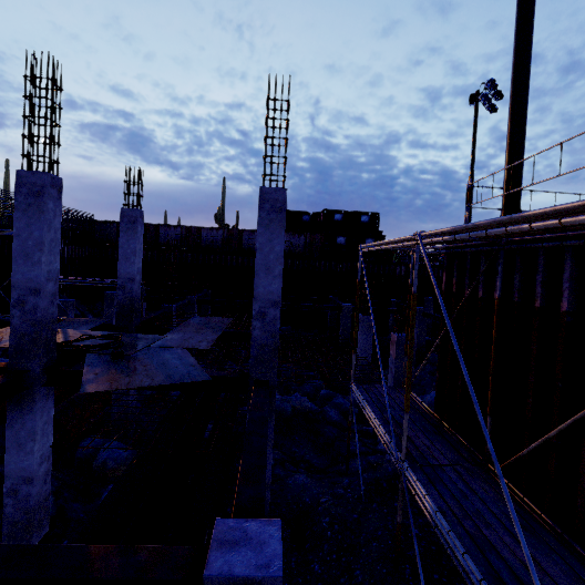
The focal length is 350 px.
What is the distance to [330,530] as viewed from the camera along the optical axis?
7760 millimetres

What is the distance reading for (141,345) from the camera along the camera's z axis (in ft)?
32.1

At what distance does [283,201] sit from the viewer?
750 cm

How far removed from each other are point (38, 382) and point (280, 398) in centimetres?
824

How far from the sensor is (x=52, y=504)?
9.64 metres

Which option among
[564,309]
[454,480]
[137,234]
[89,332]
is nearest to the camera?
[564,309]

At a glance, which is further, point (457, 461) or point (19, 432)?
point (19, 432)

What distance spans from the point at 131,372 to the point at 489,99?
25.6 metres

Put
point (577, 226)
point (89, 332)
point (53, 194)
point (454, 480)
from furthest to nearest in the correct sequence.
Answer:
point (89, 332)
point (53, 194)
point (454, 480)
point (577, 226)

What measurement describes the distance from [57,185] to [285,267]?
2509 cm

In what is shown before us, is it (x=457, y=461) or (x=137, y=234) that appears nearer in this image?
(x=457, y=461)

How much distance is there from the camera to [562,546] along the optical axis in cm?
460

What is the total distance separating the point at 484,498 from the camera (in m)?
5.49

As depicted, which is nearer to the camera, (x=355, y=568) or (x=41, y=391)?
(x=355, y=568)

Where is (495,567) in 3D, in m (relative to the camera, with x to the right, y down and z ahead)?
(2.32, 3.13, 4.22)

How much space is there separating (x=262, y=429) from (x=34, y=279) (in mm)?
5740

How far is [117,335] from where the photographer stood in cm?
1083

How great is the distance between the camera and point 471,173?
76.5 ft

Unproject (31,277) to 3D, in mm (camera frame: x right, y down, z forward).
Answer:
(-5426, -328, 7369)

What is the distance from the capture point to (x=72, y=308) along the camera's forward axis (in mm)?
17618

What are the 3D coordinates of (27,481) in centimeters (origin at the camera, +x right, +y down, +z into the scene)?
(-561, 397, 773)

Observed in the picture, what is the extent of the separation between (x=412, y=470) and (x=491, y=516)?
1281 mm

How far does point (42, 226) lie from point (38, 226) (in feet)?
0.29
